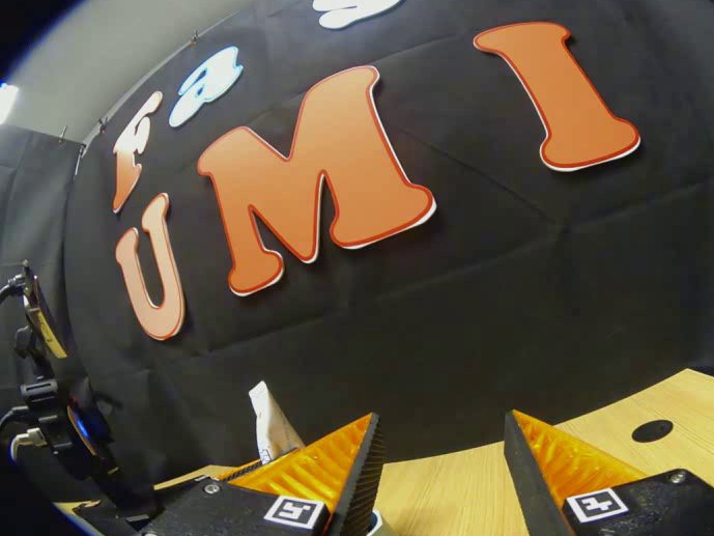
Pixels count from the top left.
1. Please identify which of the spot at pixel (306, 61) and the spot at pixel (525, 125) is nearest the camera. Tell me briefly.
The spot at pixel (525, 125), by the look of it.
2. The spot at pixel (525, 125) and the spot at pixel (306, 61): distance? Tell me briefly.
roughly 398 millimetres
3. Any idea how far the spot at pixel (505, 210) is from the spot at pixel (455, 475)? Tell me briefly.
Looks like 408 millimetres.
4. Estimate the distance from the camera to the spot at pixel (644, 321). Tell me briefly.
The depth is 313 millimetres.
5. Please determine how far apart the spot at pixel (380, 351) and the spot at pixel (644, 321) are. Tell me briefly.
376 millimetres
